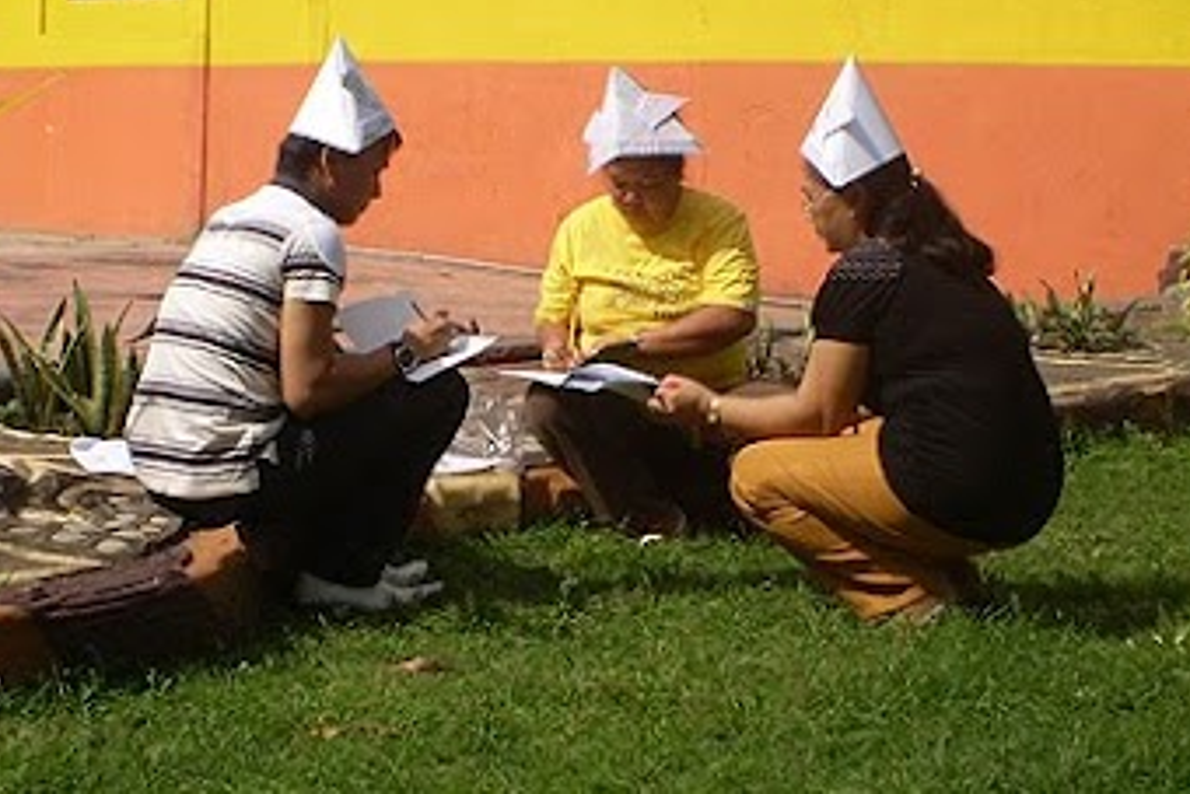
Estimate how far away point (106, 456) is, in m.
5.859
